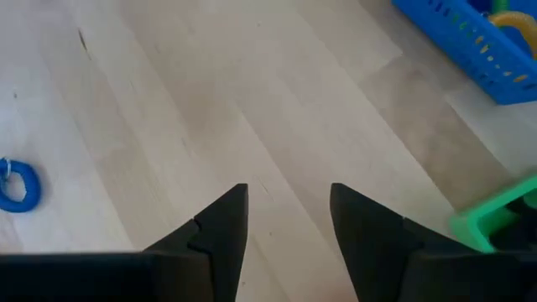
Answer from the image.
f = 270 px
Measured along the approach axis, the fingertips are short of the green basket located at x=468, y=227 by 27 millimetres.
In the wrist camera view, aligning the jaws with the green basket located at x=468, y=227 takes a move of 99 millimetres to the right and 35 millimetres down.
Measured against the claw, the blue basket located at x=492, y=59 lies right.
The vertical component of the blue basket located at x=492, y=59's offset from the gripper axis, in the wrist image, is 48 millimetres up.
Depth-wise, along the approach, the blue basket located at x=492, y=59 lies in front of the fingers by 94 millimetres.
